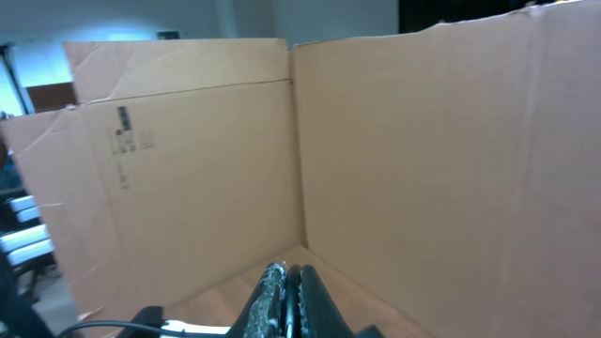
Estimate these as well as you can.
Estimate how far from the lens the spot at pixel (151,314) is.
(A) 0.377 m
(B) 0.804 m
A
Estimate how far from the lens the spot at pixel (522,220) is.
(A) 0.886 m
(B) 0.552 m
B
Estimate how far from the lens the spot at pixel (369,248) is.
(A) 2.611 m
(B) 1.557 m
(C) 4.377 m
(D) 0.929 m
D
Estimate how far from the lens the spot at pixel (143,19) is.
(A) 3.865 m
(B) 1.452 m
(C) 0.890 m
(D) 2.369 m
A
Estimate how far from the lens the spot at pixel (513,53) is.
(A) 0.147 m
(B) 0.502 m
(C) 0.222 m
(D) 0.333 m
B
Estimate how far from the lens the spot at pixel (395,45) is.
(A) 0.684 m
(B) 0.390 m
A
